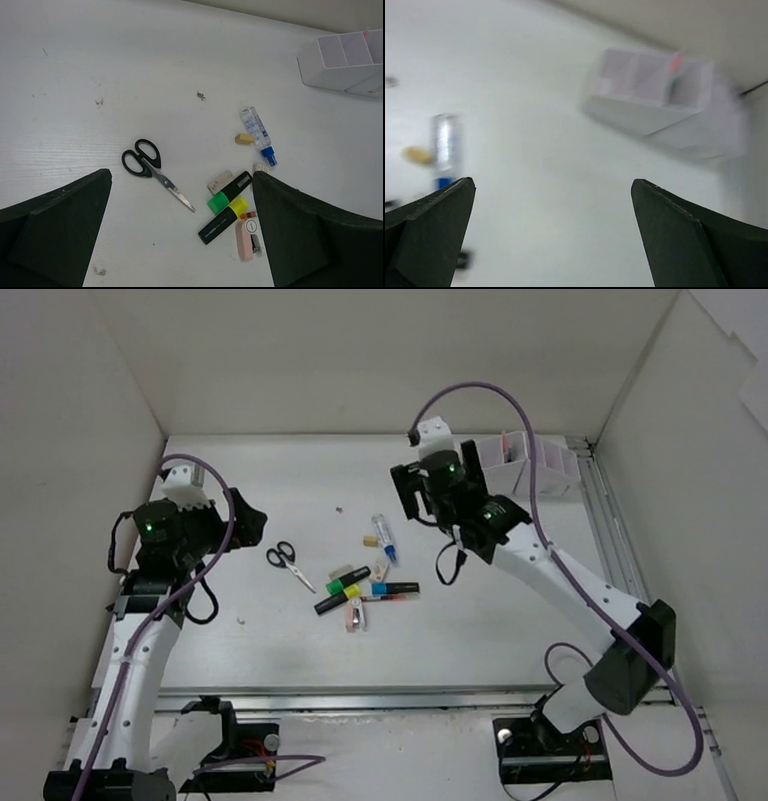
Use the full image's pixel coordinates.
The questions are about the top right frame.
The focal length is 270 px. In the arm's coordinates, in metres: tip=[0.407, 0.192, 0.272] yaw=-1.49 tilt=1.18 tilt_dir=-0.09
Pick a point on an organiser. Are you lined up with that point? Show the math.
Organiser: at (662, 100)
Spot straight below the gripper: (483, 210)
Offset right in the image ≈ 0.238 m
Offset up in the image ≈ 0.163 m
Image right, in the arm's axes = (cos(yaw), sin(yaw)) = (cos(-1.49), sin(-1.49)) = (0.081, -0.997)
Image up, in the arm's axes = (-sin(yaw), cos(yaw)) = (0.997, 0.081)
Move = offset right × image right + offset up × image up = 0.238 × (0.081, -0.997) + 0.163 × (0.997, 0.081) = (0.182, -0.224) m
Target = tip + move = (0.407, 0.192) + (0.182, -0.224) = (0.589, -0.032) m
Distance to move = √(0.182² + (-0.224)²) = 0.289 m
Lined up (within 0.02 m)? 0.289 ≥ 0.02, so no
